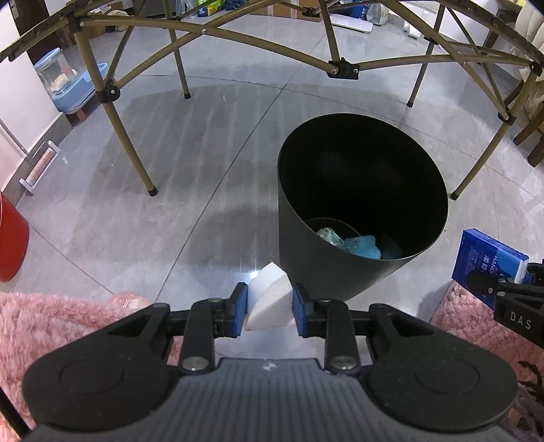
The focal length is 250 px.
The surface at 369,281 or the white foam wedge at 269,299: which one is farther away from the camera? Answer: surface at 369,281
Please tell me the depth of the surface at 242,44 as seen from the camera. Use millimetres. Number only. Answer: 1044
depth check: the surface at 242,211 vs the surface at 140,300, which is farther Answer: surface at 242,211
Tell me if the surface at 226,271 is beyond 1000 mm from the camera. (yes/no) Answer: No
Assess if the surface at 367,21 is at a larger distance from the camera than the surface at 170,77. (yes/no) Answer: Yes
